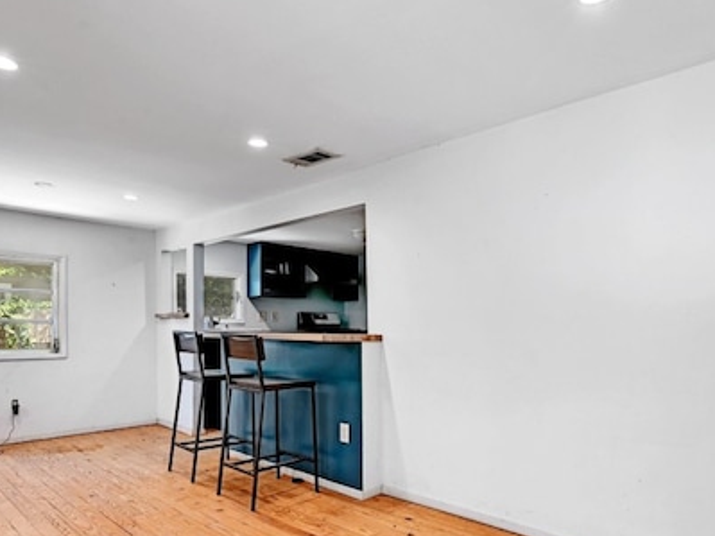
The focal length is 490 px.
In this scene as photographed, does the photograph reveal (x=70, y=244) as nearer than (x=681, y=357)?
No

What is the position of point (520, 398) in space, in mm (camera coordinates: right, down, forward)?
(917, 745, 2653)

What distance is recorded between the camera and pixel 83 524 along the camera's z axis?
2719 mm

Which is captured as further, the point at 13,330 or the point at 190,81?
the point at 13,330

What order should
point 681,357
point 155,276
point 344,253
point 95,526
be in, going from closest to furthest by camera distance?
point 681,357 → point 95,526 → point 155,276 → point 344,253

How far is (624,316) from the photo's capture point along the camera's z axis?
234 centimetres

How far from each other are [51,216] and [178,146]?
282 centimetres

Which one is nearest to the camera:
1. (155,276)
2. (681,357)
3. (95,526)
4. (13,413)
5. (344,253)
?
(681,357)

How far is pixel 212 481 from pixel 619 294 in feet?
9.94

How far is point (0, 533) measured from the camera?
2.61 metres

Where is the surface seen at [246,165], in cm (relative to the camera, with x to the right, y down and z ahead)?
(-80, -71, 365)

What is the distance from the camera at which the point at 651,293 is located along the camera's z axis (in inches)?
89.7

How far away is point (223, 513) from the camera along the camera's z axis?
2.86 meters

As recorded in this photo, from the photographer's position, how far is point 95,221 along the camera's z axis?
549cm

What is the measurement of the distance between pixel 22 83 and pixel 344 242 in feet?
14.3

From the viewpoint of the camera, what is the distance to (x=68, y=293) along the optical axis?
526 centimetres

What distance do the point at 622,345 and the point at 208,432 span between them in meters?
4.36

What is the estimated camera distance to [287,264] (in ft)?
22.5

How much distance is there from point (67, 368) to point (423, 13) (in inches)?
200

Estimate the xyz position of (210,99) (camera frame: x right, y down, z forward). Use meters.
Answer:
(-0.75, -0.84, 2.62)

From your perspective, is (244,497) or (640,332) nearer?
(640,332)

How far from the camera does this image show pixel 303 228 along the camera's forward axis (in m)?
5.54

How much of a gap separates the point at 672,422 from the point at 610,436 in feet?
0.94
